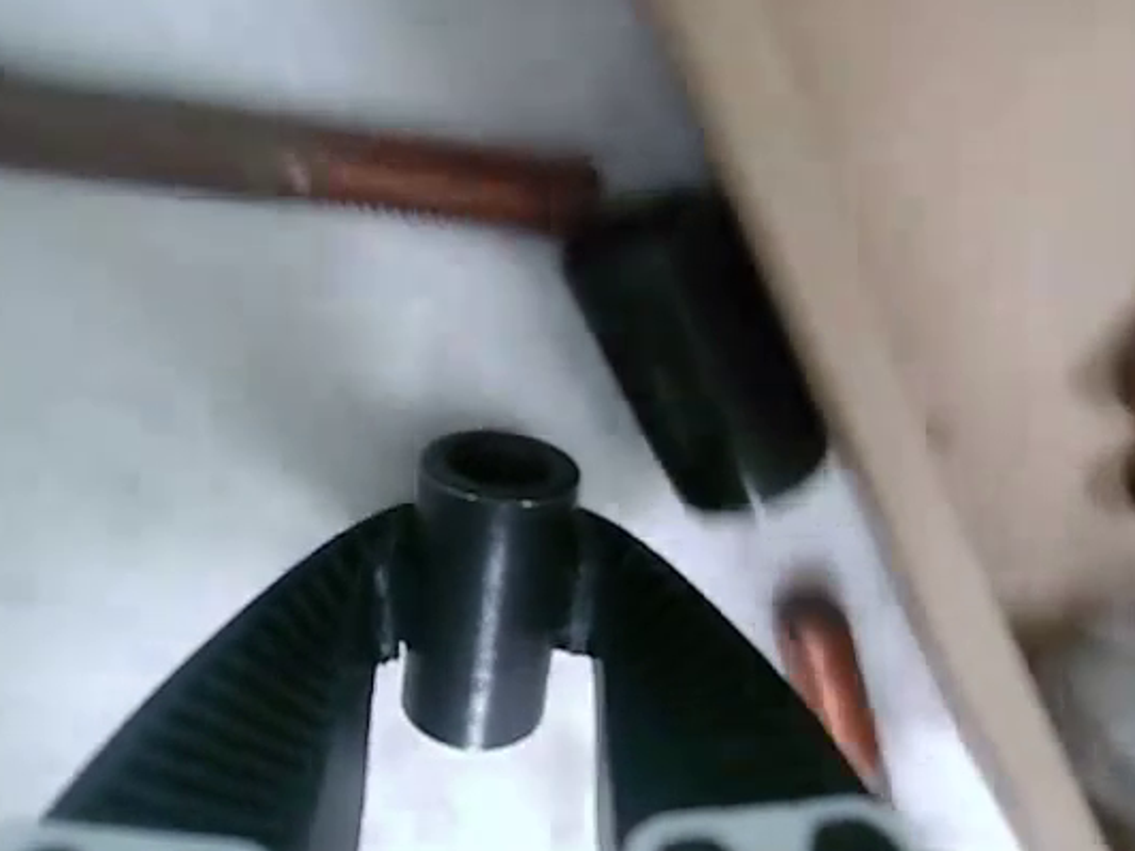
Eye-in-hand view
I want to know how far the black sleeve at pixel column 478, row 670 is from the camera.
12 cm
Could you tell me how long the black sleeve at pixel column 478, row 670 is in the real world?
4 cm
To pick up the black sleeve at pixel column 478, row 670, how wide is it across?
3 cm
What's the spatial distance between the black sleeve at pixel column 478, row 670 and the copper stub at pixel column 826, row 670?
6 cm
